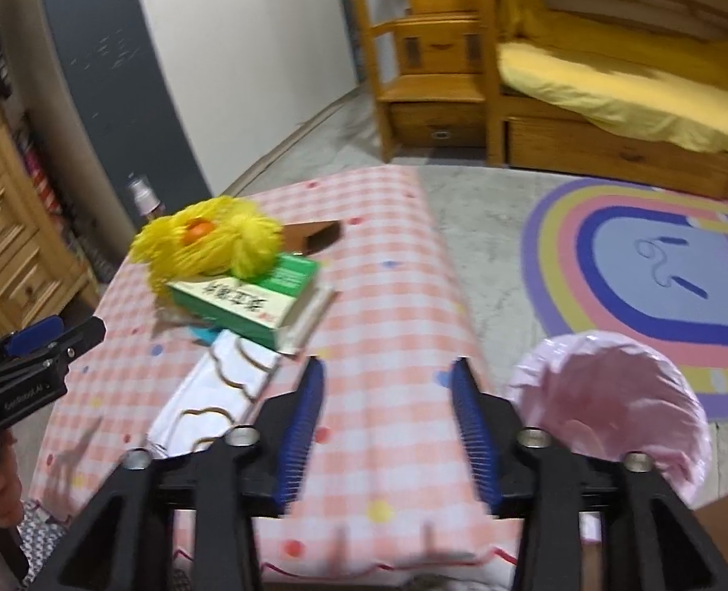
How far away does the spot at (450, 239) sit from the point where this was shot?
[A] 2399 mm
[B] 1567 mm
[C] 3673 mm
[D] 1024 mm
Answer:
D
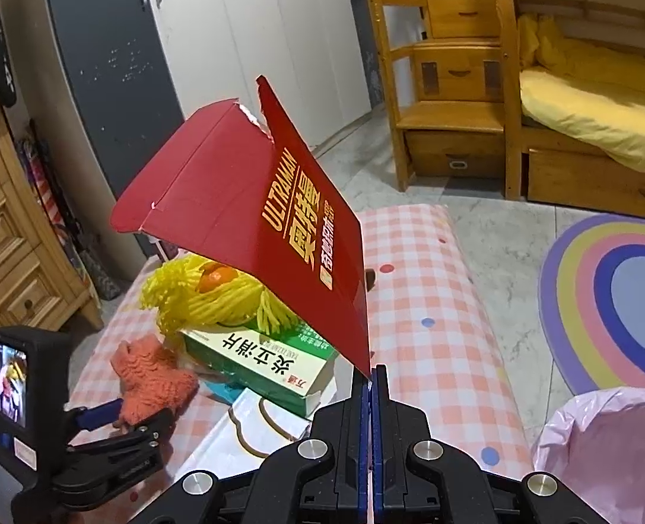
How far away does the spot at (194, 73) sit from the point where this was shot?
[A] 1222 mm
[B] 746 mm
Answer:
A
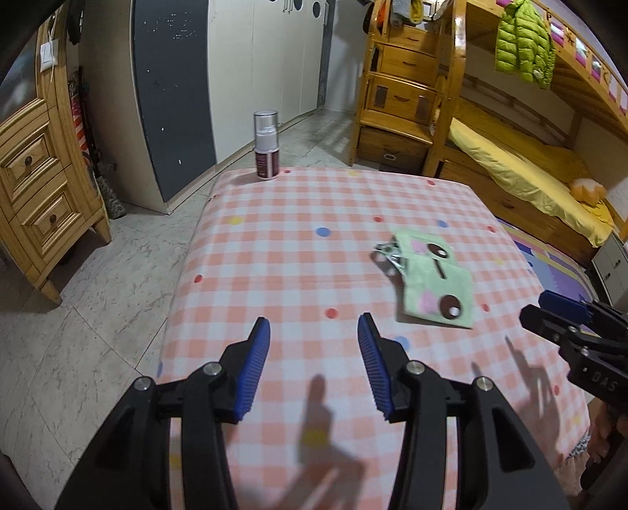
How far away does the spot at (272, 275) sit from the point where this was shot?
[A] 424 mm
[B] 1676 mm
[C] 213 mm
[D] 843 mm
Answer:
C
